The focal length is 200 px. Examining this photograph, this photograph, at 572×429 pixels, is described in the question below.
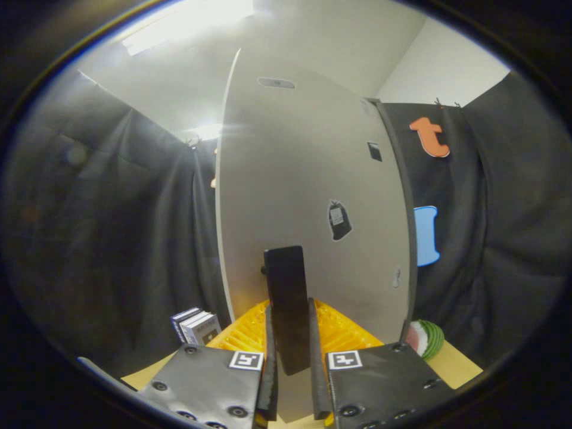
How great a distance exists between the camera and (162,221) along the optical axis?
2.715 ft

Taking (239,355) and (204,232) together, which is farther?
(204,232)

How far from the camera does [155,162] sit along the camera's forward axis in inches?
31.25

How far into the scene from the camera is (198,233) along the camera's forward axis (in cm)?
96.5

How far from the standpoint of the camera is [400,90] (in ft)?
4.401

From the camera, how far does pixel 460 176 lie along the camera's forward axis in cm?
66.5

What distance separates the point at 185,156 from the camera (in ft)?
3.419

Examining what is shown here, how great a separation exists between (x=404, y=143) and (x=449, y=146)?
27.3 cm

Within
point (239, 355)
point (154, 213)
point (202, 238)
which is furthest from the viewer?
point (202, 238)

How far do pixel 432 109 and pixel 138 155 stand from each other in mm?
1545

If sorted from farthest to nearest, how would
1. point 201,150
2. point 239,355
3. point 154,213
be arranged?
1. point 201,150
2. point 154,213
3. point 239,355

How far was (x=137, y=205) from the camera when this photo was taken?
690 mm

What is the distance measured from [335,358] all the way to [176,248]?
98.6cm

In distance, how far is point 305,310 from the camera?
0.419 feet

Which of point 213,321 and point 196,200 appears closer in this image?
point 213,321

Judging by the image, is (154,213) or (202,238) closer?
(154,213)

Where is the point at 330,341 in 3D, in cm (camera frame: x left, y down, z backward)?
(-2.3, 7.8, -8.1)

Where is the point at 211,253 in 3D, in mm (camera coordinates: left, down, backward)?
(381, 222, -921)

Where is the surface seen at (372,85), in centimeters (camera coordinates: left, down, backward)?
(-105.2, -191.9, -177.6)

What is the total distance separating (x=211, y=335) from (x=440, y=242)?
3.645ft

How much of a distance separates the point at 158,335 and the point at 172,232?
599 mm

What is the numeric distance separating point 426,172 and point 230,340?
3.369 feet

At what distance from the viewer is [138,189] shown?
0.694 meters
